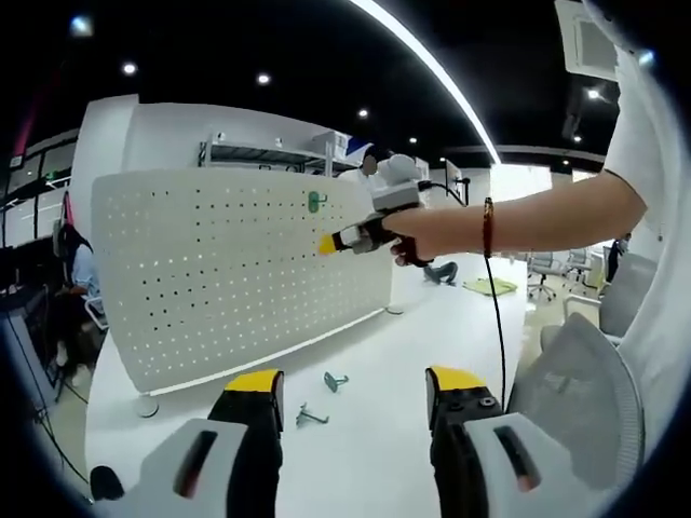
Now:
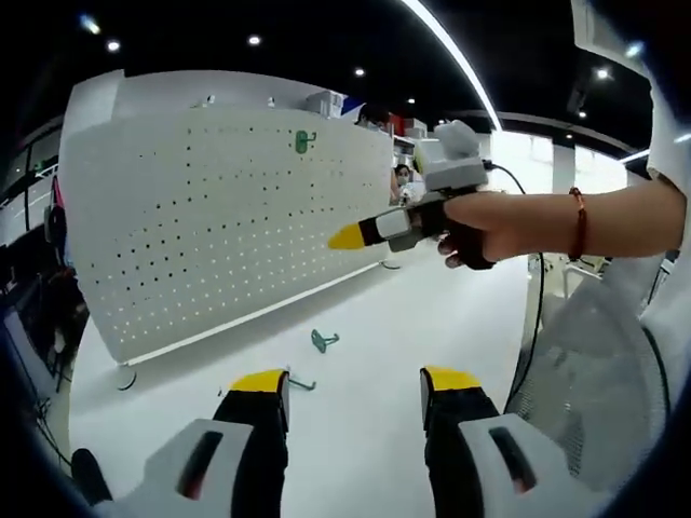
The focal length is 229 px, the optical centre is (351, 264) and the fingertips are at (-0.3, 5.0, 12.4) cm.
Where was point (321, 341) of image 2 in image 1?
[333, 382]
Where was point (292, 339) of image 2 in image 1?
[306, 380]
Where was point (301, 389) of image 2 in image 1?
[315, 421]
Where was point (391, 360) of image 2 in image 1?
[397, 396]
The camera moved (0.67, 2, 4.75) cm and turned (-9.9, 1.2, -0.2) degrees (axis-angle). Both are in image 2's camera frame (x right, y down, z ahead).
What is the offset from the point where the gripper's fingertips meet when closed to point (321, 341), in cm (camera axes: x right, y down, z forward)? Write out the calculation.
Match in image 1: (333, 382)
Lens distortion: small
Corrected for the turn = (333, 382) rotated by (9.9, -1.2, 0.2) degrees = (329, 336)
Shift in x = 329 - 321 = 8 px, too small to triangulate
Depth by eye ≈ 32.3 cm
Right of the camera ≈ -4.4 cm
Down from the camera ≈ 11.4 cm
Offset = (right, down, depth) - fingertips = (-4.4, 11.4, 32.3) - (-0.3, 5.0, 12.4) = (-4.1, 6.4, 19.9) cm
Between the fingers? no
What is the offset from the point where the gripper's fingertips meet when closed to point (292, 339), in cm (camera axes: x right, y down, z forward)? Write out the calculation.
Match in image 1: (306, 380)
Lens distortion: too large to triangulate
Depth by eye ≈ 34.9 cm
Right of the camera ≈ -9.6 cm
Down from the camera ≈ 12.1 cm
Offset = (right, down, depth) - fingertips = (-9.6, 12.1, 34.9) - (-0.3, 5.0, 12.4) = (-9.3, 7.1, 22.5) cm
Between the fingers? no
